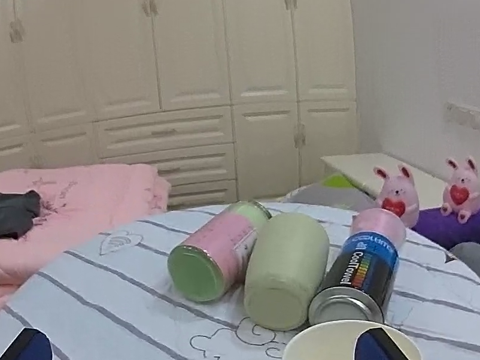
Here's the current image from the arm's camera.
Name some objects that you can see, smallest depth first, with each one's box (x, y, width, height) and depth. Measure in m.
light green bottle: [244, 213, 85, 118]; 0.312 m
pink and green can: [168, 201, 103, 101]; 0.343 m
pink rabbit figurine: [374, 164, 46, 64]; 0.725 m

